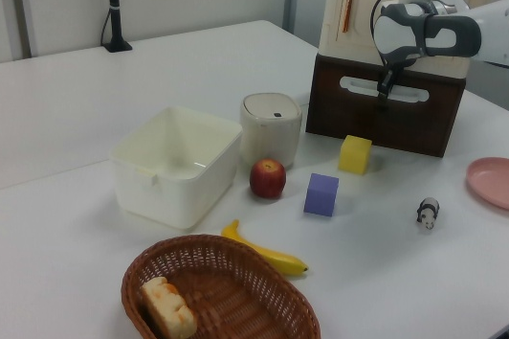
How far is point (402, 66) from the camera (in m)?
1.213
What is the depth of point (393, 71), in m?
1.228
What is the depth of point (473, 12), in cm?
86.4
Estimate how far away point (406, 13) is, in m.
0.993
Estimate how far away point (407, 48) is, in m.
0.984
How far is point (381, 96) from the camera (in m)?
1.318
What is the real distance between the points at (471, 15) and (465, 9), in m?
0.183
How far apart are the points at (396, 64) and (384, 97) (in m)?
0.117
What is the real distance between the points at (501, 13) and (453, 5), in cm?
20.7
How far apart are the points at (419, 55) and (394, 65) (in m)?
0.178
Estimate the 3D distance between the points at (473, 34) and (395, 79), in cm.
41.2
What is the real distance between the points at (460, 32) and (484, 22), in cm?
3.6
